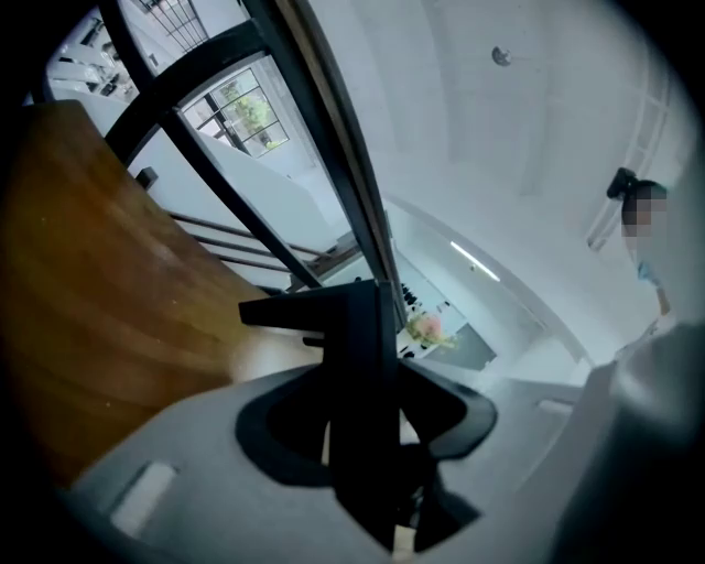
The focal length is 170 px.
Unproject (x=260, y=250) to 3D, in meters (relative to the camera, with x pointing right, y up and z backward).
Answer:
(-1.189, 0.384, -1.865)

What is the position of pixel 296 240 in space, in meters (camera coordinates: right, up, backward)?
(-0.794, 0.541, -2.085)

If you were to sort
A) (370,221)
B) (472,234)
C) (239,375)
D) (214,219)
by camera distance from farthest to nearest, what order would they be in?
(472,234), (214,219), (370,221), (239,375)

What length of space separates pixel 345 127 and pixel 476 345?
4090mm

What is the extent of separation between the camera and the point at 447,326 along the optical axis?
3.414 m

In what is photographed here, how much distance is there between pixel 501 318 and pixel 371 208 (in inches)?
144.53

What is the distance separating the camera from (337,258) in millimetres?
2447

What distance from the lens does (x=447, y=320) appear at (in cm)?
348.3

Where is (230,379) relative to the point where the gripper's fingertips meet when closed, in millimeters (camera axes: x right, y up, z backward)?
(-153, -59, -38)

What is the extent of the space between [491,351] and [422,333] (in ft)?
12.127

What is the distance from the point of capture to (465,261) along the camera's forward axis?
3.262 metres

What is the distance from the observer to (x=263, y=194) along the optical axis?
1464mm

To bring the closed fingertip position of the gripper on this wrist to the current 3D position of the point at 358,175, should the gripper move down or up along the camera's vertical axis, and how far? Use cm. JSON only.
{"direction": "up", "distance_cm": 25.1}

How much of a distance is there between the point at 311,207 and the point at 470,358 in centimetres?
398.7

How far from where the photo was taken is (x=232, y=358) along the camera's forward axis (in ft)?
0.558

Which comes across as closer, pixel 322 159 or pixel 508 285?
pixel 322 159

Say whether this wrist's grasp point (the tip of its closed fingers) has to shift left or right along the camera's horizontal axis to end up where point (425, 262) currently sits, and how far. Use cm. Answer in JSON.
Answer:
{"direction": "right", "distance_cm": 181.4}

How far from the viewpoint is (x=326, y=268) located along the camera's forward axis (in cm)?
242.1

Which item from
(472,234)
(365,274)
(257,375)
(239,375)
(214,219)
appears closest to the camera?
(239,375)

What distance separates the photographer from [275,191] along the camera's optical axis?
1521mm

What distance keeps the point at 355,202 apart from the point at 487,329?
3.842 metres

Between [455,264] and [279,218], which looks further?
[455,264]

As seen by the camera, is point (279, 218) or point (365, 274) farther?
point (365, 274)

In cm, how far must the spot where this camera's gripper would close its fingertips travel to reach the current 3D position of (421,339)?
48.3

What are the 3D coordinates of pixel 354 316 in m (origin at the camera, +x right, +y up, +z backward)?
(-0.002, -0.021, -0.097)

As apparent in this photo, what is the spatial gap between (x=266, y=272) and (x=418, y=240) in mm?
3844

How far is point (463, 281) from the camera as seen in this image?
3.335m
